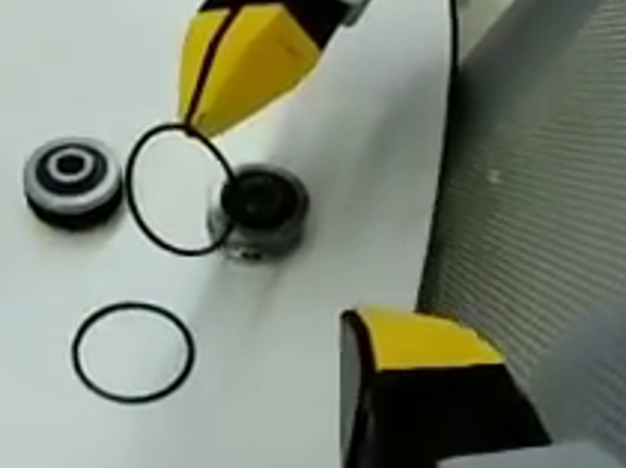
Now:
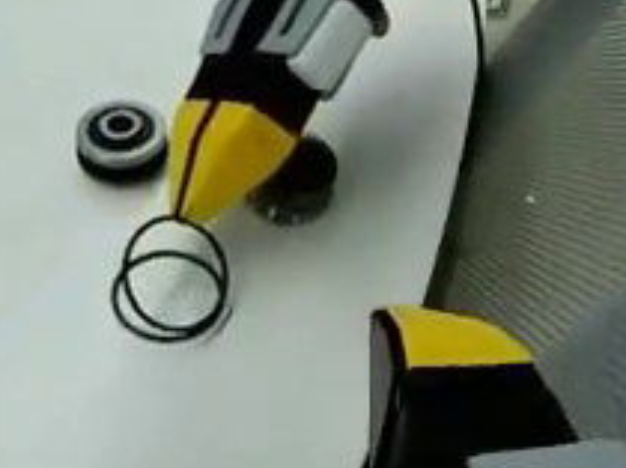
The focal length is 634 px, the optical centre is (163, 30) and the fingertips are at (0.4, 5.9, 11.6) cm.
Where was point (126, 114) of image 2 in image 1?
[77, 153]
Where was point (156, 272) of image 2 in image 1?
[121, 323]
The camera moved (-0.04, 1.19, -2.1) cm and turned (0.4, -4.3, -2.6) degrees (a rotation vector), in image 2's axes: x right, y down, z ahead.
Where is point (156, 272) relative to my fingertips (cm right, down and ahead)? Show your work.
Match in image 1: (121, 323)
Lens distortion: too large to triangulate
Estimated depth: about 24.4 cm
Right of the camera: about -0.3 cm
Down from the camera: about 9.8 cm
Offset = (right, down, depth) - fingertips = (-0.3, 9.8, 24.4) - (0.4, 5.9, 11.6) = (-0.7, 3.9, 12.8) cm
Would the fingertips close on that exact spot? no
